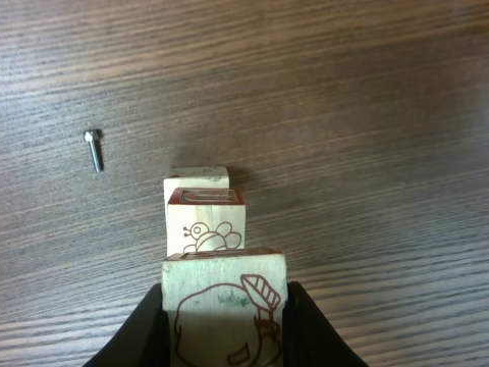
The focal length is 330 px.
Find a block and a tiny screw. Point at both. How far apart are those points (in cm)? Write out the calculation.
Block: at (224, 285), depth ≈ 8.1 cm
Tiny screw: at (90, 134), depth ≈ 17.1 cm
Gap across the image ≈ 8.9 cm
Depth gap = 17.1 − 8.1 = 9.0 cm
Total distance = √(gap across the image² + depth gap²) = √(8.9² + 9.0²) = 12.7 cm
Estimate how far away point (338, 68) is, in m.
0.177
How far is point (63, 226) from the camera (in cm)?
18.4
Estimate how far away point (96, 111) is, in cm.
17.3
